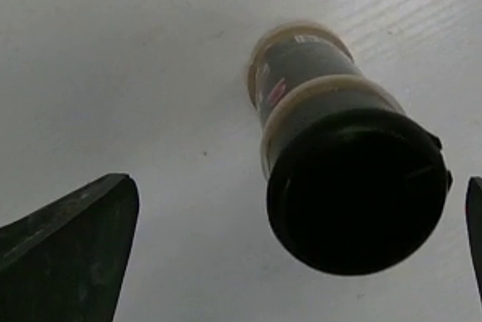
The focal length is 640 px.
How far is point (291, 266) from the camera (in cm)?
26.3
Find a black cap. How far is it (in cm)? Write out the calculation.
Position in the image: (359, 185)
Opposite edges: (294, 255), (421, 128)
Apparent size = sqrt((421 - 294)**2 + (255 - 128)**2) = 180 px
Real size ~ 3.9 cm
Depth = focal length * real size / apparent size = 640 * 3.9 / 180 = 13.9 cm
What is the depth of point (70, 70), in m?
0.22
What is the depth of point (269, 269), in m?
0.26
